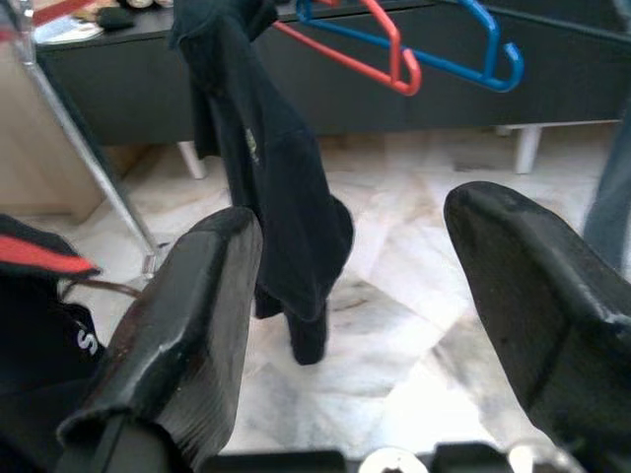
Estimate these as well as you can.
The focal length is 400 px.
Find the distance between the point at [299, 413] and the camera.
Roughly 0.842m from the viewpoint.

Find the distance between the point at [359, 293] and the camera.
Roughly 1.060m from the viewpoint.

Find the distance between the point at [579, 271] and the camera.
Roughly 0.061m from the viewpoint.

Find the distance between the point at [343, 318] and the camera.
Roughly 1.006m from the viewpoint.

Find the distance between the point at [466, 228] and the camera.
Roughly 0.090m from the viewpoint.

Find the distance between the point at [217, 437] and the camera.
Roughly 0.070m from the viewpoint.

